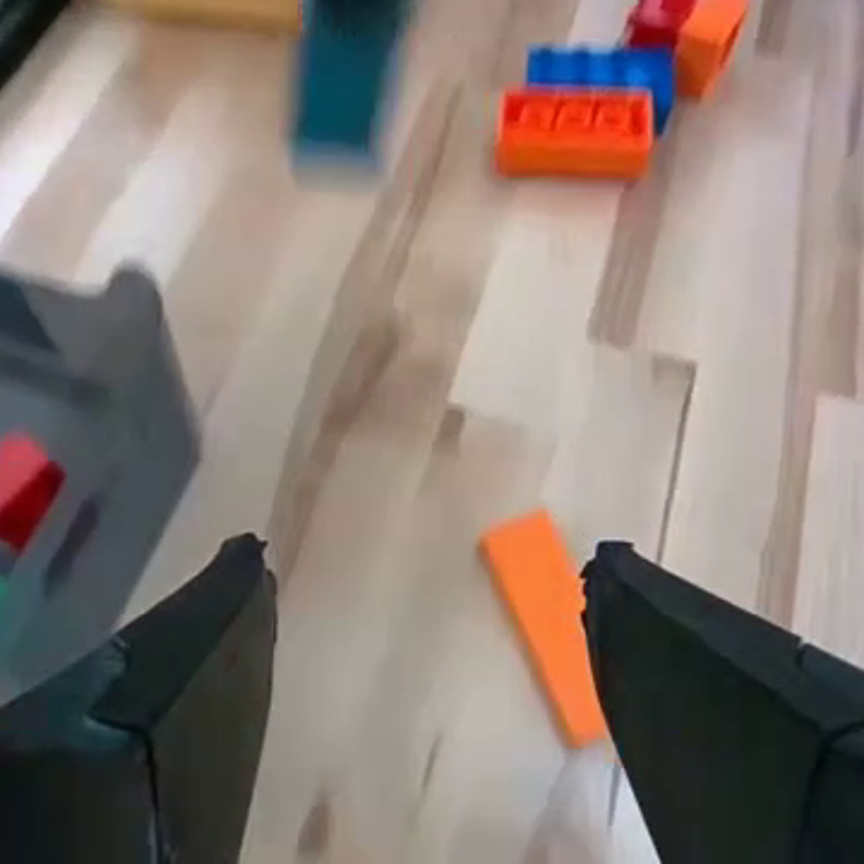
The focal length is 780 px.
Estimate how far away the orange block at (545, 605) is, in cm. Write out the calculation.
Real span ≈ 7.2 cm
Endpoints: (513, 521), (598, 741)
Apparent span = √((598 - 513)² + (741 - 521)²) = 236 px
Distance from the camera = focal length · real span / apparent span = 780 · 7.2 / 236 = 23.8 cm
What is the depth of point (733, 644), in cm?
7.4
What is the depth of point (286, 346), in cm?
31.8
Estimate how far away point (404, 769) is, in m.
0.243
